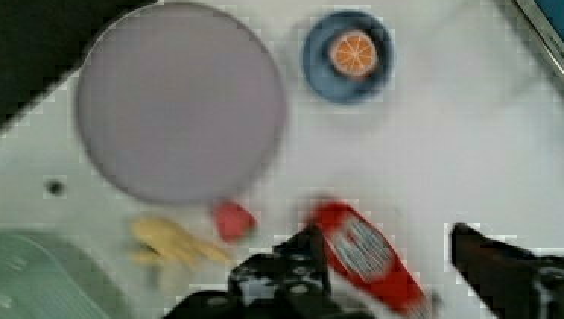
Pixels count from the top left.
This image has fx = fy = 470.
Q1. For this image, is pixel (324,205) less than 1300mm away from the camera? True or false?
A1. True.

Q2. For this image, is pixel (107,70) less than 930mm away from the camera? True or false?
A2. True.

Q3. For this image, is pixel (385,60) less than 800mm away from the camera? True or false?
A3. True.

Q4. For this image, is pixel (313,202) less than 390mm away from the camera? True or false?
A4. False.

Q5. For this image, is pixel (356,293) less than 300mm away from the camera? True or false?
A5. False.

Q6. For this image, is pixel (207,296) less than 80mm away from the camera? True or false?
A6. False.

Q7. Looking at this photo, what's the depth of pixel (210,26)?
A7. 568mm.

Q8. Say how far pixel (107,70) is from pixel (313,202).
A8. 297mm.

